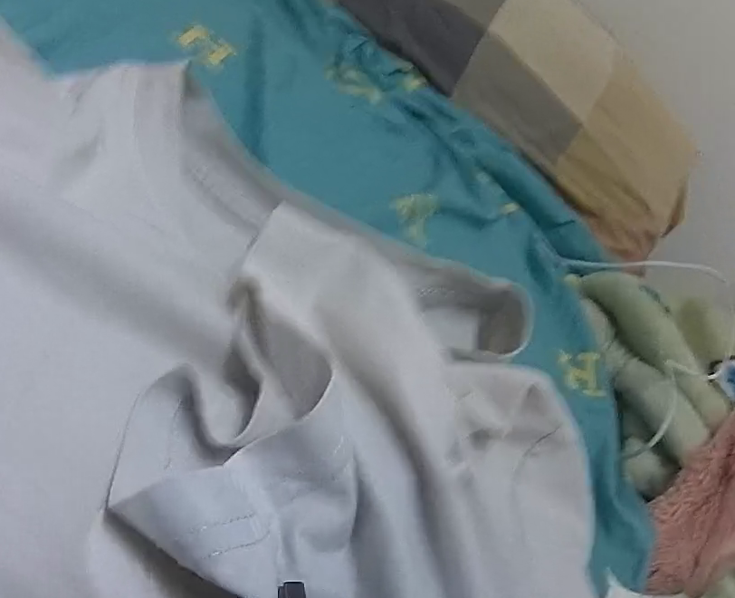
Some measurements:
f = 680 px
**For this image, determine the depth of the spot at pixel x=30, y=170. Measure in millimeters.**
~187 millimeters.

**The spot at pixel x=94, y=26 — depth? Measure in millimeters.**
~344 millimeters.

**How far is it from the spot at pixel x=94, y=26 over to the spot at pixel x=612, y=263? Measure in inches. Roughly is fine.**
~22 inches.

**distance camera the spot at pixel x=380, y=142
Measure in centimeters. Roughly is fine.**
~50 centimeters.

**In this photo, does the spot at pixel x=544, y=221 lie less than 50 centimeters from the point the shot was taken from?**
No.

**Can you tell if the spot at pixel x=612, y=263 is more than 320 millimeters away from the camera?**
Yes.

